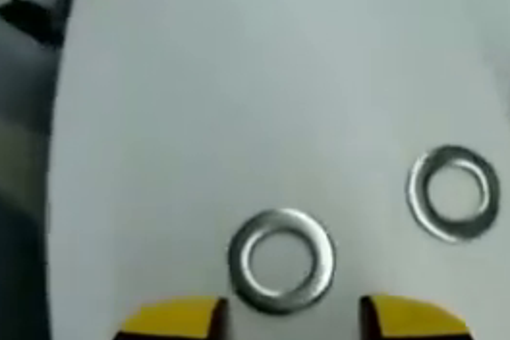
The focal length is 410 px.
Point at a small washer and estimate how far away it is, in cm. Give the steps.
Position in the image: (267, 225)
Edge pixels: (228, 261), (333, 261)
Size in the image = 333 - 228 = 105 px
Physical size ≈ 3.6 cm
Depth = focal length · physical size / size in the image = 410 · 3.6 / 105 = 14.1 cm
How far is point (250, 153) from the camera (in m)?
0.156
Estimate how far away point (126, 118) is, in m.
0.172
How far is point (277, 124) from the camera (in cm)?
16.1
